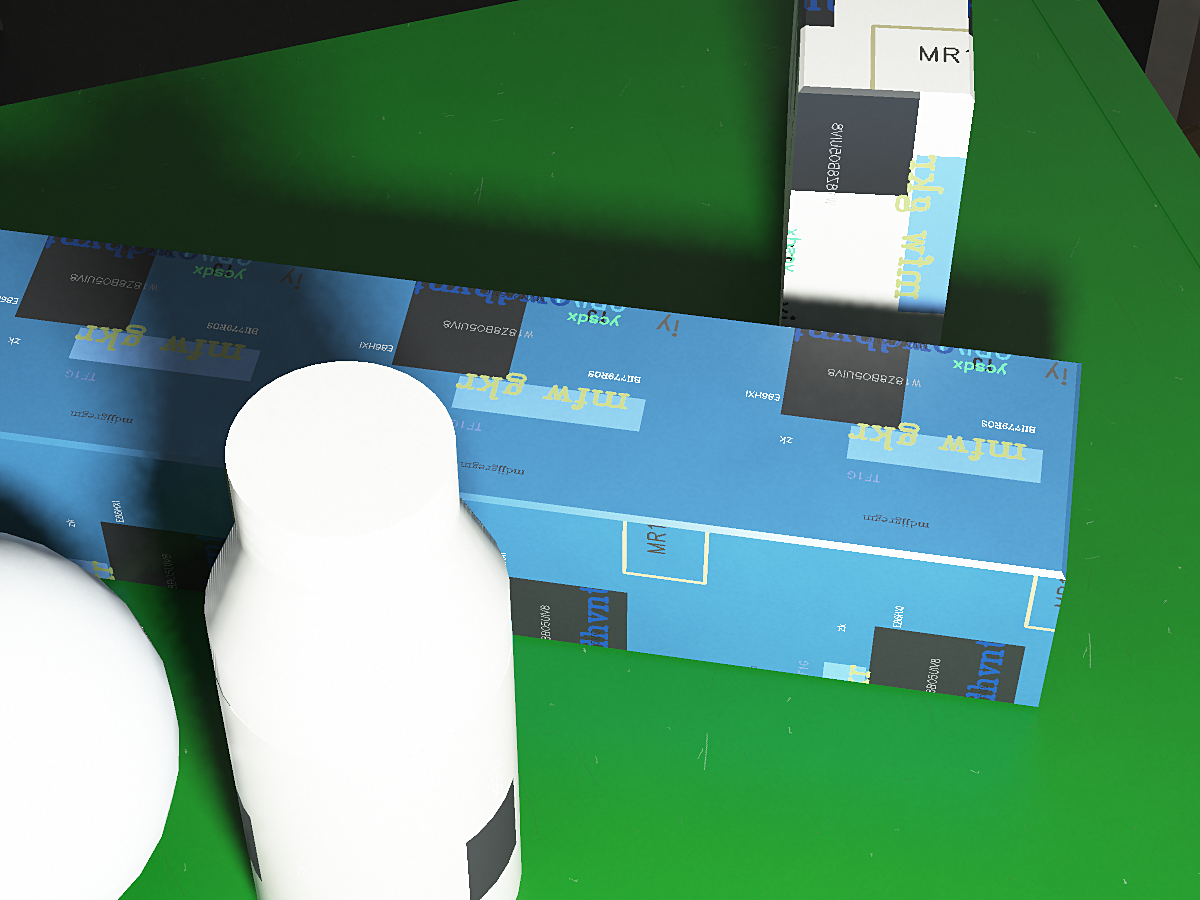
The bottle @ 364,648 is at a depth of 36 cm.
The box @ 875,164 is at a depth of 46 cm.
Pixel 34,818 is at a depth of 38 cm.
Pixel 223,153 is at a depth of 54 cm.
